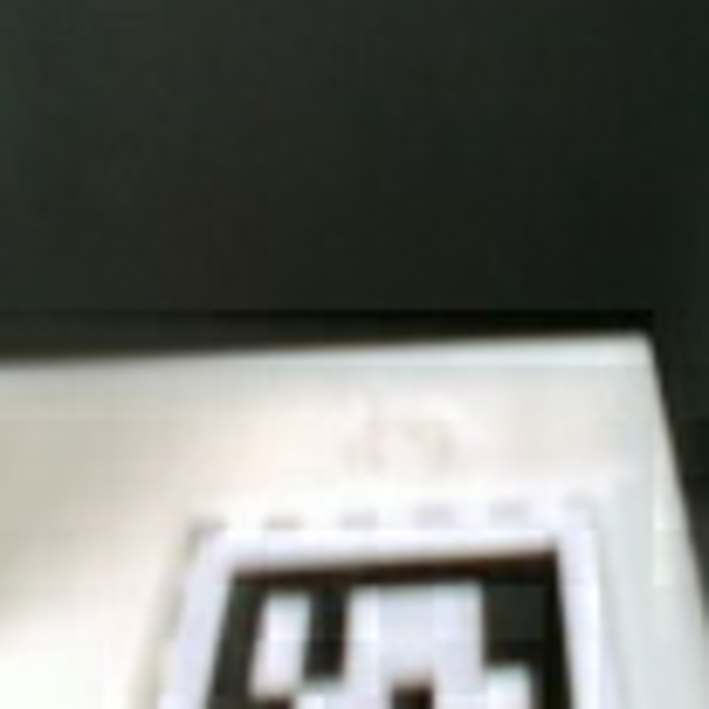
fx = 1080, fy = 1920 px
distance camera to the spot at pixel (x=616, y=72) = 9.1cm.
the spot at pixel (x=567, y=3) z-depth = 9.0cm.
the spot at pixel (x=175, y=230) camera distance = 9.9cm.
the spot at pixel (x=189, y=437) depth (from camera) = 8.3cm.
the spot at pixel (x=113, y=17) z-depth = 9.6cm.
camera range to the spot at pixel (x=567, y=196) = 9.3cm.
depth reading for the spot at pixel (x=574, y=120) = 9.2cm.
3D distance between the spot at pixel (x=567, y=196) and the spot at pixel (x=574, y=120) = 0.4cm.
